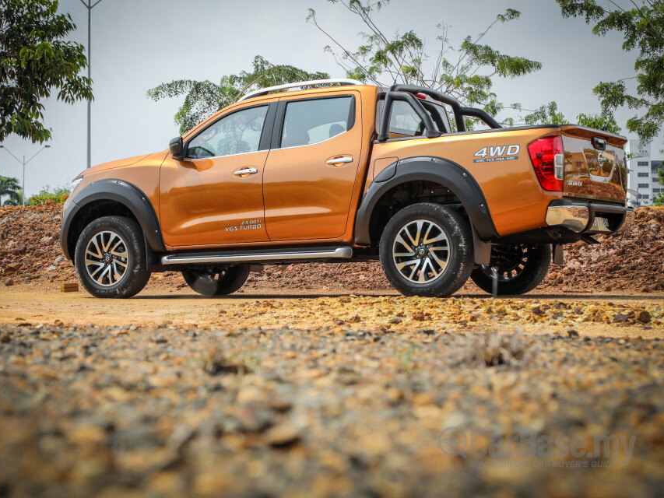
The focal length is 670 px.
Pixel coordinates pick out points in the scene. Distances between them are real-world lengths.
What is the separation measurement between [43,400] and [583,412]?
177 centimetres

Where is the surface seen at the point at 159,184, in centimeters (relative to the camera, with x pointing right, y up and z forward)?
(-202, 76, 779)

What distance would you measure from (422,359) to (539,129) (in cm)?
349

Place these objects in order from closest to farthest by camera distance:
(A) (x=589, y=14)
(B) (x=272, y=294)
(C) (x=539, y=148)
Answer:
1. (C) (x=539, y=148)
2. (B) (x=272, y=294)
3. (A) (x=589, y=14)

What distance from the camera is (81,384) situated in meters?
2.53

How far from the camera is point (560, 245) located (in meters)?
7.28

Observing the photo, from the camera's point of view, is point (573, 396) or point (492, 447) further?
point (573, 396)

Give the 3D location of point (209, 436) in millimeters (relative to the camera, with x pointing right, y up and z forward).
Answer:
(-348, -529, 1884)

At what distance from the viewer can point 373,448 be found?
1.82m

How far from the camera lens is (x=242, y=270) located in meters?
9.05

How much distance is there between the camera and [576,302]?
6.36 meters

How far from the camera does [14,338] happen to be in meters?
3.82

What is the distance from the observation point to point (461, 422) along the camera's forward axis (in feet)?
6.75

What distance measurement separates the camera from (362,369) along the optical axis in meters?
2.93

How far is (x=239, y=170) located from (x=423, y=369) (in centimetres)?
483

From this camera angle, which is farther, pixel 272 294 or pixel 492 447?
pixel 272 294

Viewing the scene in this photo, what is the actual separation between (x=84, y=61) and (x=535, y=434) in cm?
1826

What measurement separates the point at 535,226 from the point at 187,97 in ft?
56.8

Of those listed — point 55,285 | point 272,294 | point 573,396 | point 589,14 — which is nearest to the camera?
point 573,396

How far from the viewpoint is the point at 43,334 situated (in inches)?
162

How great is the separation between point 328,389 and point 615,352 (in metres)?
1.67

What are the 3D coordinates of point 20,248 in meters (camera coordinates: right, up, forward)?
(-6.86, 0.01, 14.58)

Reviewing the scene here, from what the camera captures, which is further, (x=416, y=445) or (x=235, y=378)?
(x=235, y=378)
